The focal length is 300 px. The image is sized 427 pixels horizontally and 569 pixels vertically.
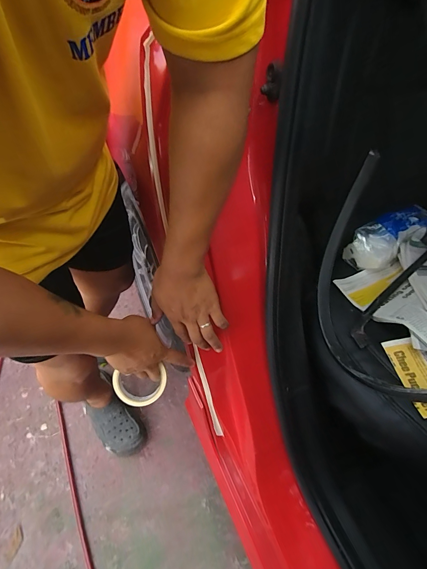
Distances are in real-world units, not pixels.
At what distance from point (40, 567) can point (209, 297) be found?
0.87 metres

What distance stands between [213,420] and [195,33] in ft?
2.17

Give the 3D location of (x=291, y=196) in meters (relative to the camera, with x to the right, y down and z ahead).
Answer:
(0.116, -0.135, 0.446)

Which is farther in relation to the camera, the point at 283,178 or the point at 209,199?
the point at 283,178

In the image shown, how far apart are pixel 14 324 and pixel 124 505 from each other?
0.79m

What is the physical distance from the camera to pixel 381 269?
69.0 cm

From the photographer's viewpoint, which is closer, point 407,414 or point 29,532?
point 407,414

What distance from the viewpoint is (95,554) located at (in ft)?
2.57

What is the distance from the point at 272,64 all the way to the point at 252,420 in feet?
1.94

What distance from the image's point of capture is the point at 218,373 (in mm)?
585

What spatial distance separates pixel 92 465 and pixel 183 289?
76.1 cm

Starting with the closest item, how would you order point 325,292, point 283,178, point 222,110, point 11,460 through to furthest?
point 222,110, point 283,178, point 325,292, point 11,460

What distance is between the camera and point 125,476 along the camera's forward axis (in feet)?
2.87

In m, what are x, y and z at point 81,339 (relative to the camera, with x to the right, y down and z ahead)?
(-0.168, 0.068, 0.371)

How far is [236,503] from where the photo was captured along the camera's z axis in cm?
66.2

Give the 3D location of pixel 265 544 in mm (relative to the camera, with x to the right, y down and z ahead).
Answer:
(101, 514, 619)

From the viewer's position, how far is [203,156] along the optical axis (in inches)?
12.07

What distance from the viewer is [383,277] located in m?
0.67

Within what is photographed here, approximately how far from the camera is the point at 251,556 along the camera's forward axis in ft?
2.09

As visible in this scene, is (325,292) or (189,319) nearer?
(189,319)

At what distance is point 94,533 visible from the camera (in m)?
0.81

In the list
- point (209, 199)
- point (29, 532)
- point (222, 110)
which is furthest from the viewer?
point (29, 532)

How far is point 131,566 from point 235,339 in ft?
2.33
